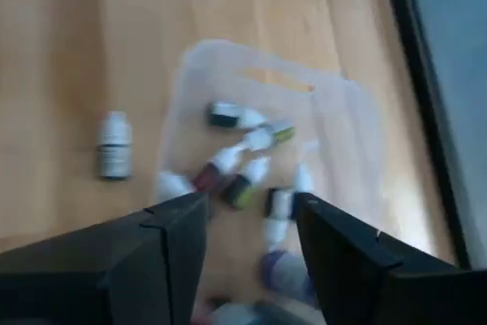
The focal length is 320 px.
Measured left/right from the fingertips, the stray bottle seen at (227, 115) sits 1.1 cm to the left.
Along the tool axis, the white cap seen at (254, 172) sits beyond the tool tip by 13.6 cm.
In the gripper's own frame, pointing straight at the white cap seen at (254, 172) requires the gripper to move down.
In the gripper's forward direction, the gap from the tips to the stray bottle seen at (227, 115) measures 14.3 cm.
